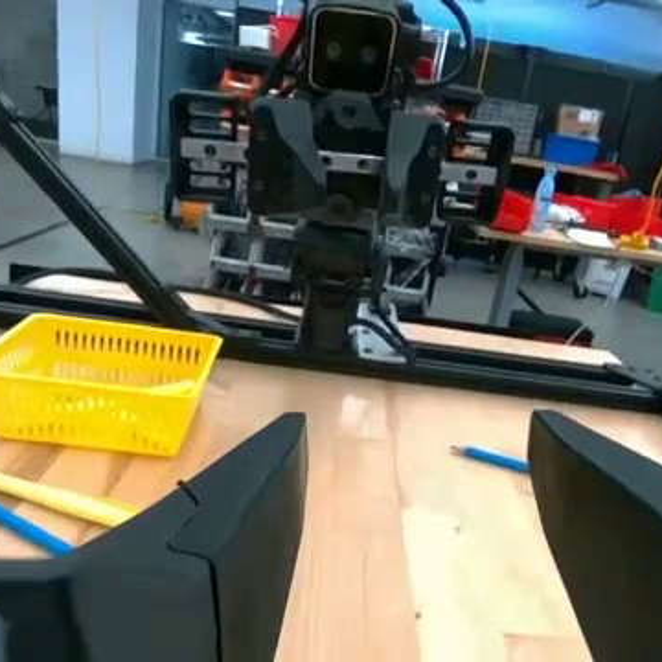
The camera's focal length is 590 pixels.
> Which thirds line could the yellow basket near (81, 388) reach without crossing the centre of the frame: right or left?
left
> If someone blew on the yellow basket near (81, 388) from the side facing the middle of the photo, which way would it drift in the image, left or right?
left
